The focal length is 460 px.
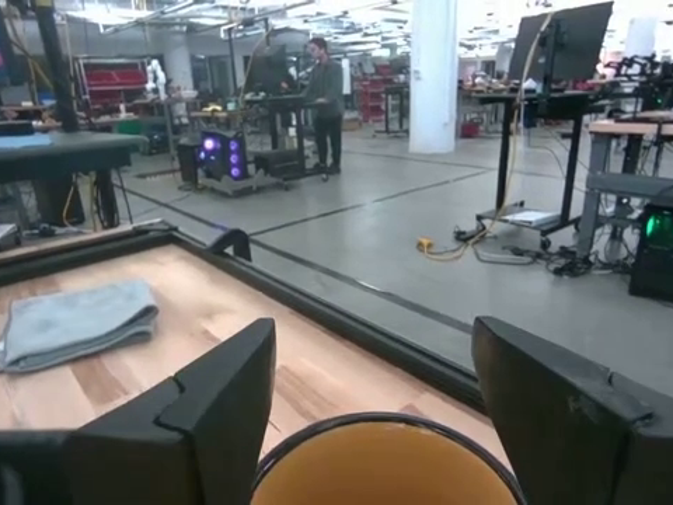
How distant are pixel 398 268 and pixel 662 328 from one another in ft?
4.50

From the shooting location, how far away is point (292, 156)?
4.84 m

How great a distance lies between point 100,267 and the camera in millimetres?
681

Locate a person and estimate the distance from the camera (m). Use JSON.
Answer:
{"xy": [323, 84], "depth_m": 4.698}

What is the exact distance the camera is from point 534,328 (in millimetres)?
2120

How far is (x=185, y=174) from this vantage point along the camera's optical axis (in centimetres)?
501.1

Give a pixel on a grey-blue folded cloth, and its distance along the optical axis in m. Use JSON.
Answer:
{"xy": [69, 326], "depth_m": 0.478}

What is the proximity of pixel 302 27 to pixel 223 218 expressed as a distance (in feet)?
9.25

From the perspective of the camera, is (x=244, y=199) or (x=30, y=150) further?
(x=244, y=199)

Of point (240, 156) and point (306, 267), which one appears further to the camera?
point (240, 156)

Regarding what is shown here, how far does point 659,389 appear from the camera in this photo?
1655mm

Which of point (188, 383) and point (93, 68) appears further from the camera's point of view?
point (93, 68)

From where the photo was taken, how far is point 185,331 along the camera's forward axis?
49.2 centimetres

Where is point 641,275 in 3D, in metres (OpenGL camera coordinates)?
(1.572, -0.119, -2.347)

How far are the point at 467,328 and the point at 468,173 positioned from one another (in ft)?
10.88

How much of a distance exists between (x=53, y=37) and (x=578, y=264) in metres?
2.72

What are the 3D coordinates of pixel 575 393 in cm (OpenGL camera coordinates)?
(3.6, -2.1, -6.9)

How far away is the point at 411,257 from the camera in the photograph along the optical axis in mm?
3020

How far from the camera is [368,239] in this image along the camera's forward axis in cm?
336.0
